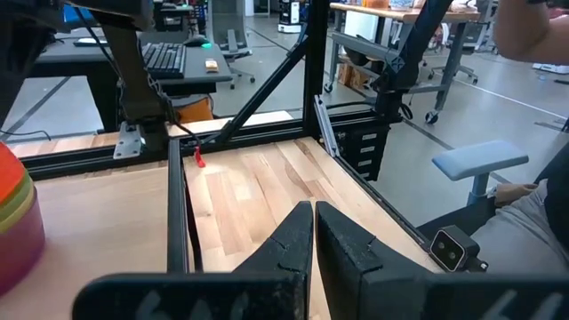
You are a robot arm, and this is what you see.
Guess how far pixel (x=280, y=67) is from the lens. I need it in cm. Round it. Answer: 63 cm
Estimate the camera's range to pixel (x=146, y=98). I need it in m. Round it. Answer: 0.52 m
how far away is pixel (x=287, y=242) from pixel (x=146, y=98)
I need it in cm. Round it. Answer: 54 cm
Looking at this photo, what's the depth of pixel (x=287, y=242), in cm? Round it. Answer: 7 cm
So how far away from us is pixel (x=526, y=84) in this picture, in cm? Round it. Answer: 405 cm
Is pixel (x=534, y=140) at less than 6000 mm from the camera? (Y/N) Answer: Y
